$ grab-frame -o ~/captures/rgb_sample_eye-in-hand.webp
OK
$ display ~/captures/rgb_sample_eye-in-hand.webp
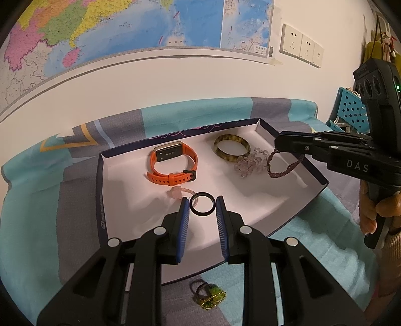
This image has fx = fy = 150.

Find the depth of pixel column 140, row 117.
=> Roughly 25.7 centimeters.
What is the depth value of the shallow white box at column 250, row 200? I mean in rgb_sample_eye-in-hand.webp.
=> Roughly 18.7 centimeters.
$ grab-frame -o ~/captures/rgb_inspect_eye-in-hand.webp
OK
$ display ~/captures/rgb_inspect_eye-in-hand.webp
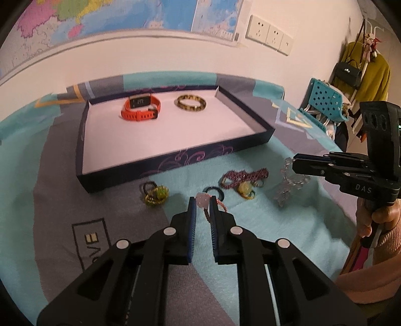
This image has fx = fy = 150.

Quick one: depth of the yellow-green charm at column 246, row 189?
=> Roughly 17.5 centimeters.
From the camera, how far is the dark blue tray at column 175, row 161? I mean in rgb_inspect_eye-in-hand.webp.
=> Roughly 17.4 centimeters.
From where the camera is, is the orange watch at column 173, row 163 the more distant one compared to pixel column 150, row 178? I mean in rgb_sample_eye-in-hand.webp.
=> Yep.
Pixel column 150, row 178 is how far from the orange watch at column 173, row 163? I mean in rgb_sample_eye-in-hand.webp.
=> Roughly 4.6 centimeters.
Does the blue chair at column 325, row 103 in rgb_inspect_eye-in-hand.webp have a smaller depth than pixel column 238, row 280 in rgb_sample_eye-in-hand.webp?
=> Nope.
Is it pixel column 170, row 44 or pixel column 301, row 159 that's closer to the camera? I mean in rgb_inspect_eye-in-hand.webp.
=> Pixel column 301, row 159.
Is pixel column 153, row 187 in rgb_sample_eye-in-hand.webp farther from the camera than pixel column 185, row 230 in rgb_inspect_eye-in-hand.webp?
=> Yep.
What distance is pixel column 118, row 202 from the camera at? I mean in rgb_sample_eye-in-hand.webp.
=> Roughly 16.9 centimeters.
